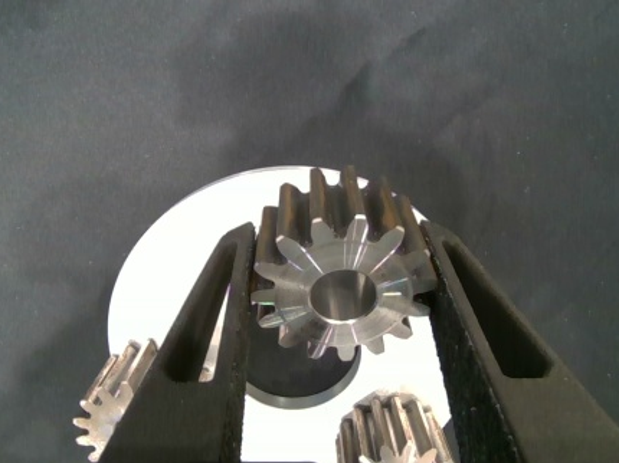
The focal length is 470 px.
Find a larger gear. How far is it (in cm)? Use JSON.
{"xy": [340, 245], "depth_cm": 10.0}
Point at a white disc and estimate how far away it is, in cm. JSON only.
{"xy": [290, 436], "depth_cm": 18.7}
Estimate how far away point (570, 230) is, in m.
0.161
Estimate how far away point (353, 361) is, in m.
0.179
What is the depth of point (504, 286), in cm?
16.9
